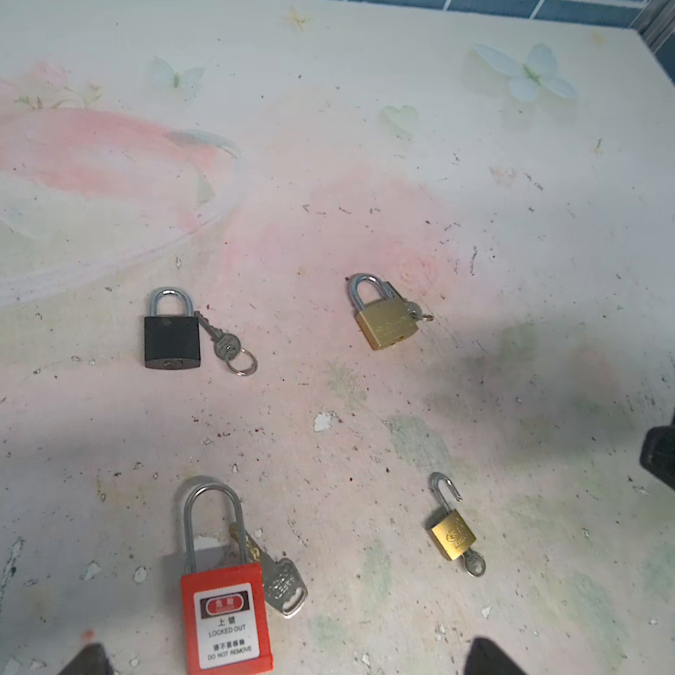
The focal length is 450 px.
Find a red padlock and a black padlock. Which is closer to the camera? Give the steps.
Red padlock: at (223, 596), depth: about 21.2 cm
Black padlock: at (170, 331), depth: about 26.5 cm
Compare the depths: 21.2 < 26.5
Answer: red padlock
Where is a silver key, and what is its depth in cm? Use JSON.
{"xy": [285, 586], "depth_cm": 23.6}
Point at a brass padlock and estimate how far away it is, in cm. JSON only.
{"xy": [454, 536], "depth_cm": 26.1}
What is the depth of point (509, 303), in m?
0.346
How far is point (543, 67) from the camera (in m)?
0.478
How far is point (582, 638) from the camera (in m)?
0.262
